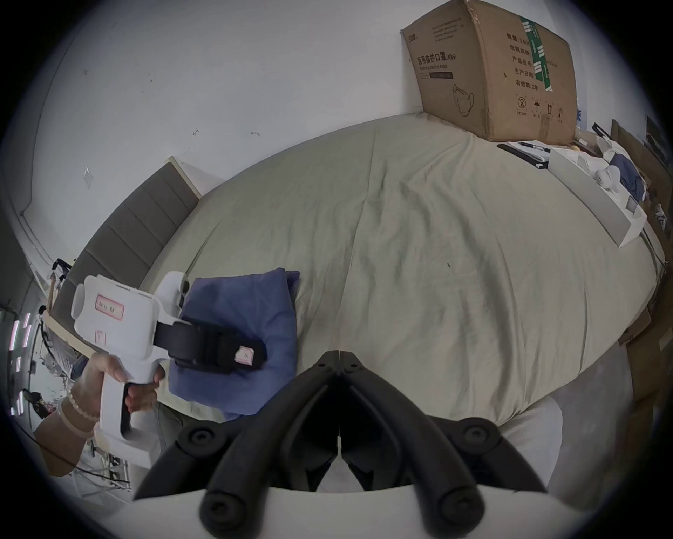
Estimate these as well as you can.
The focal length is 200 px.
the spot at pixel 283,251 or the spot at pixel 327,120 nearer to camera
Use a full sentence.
Comparing the spot at pixel 283,251 with the spot at pixel 327,120, the nearer to the camera is the spot at pixel 283,251.
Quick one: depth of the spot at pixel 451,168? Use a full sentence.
The distance from the camera to the spot at pixel 451,168 is 14.0 inches.
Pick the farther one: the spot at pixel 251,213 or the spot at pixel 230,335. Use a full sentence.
Between the spot at pixel 251,213 and the spot at pixel 230,335, the more distant from the lens is the spot at pixel 251,213.
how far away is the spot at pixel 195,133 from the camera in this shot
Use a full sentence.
Seen from the camera, the spot at pixel 195,133 lies at a depth of 32.1 inches.
